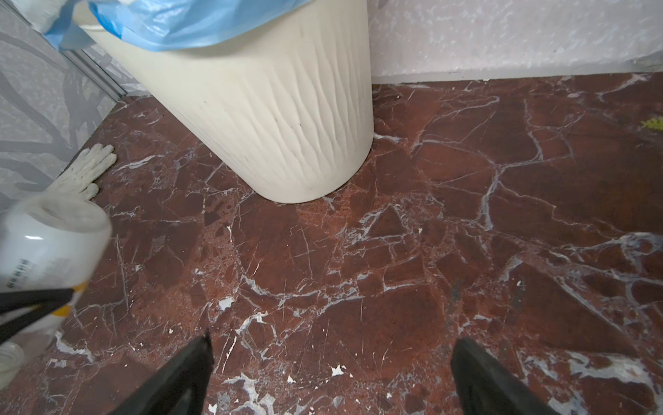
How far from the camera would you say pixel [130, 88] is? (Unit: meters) 0.678 m
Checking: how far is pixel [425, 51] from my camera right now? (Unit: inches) 16.0 in
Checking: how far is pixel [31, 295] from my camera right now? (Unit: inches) 8.0 in
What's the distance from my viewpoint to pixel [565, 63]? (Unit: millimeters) 370 mm
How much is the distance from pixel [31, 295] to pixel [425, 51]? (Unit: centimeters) 53.3 cm
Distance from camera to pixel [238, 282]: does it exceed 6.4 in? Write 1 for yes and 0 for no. 1
